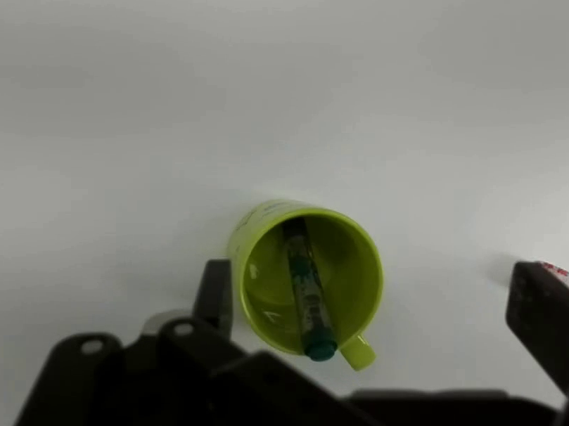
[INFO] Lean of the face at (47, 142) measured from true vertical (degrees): 90
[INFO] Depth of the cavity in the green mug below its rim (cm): 8.7
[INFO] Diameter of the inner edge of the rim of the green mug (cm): 7.9
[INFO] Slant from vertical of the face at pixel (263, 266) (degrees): 86
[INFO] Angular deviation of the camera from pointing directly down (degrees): 11
